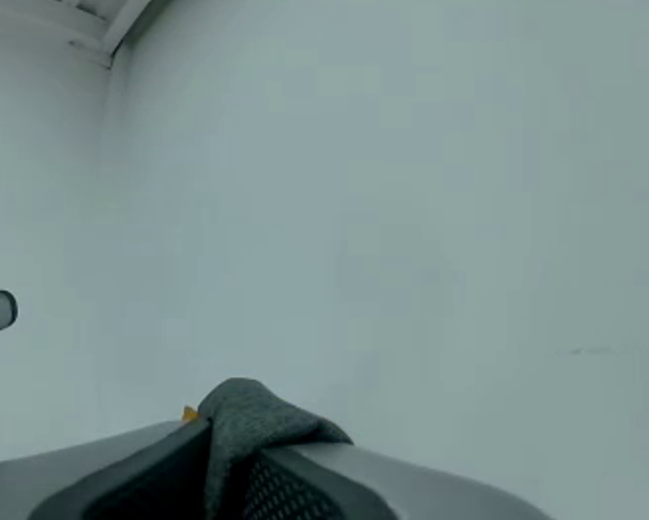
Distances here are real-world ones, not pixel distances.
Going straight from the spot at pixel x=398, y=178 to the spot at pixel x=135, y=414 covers 43 in.
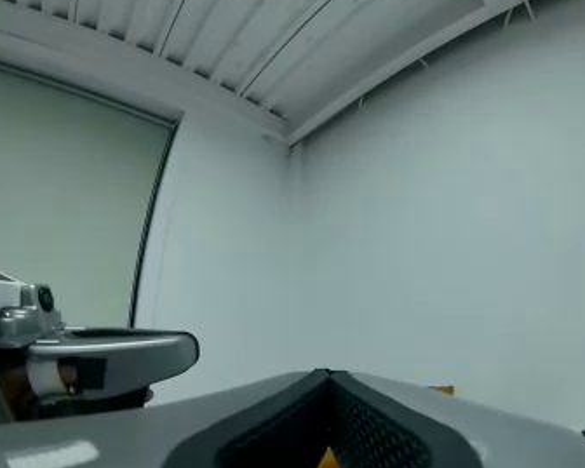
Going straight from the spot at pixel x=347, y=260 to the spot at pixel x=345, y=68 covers 54 in.
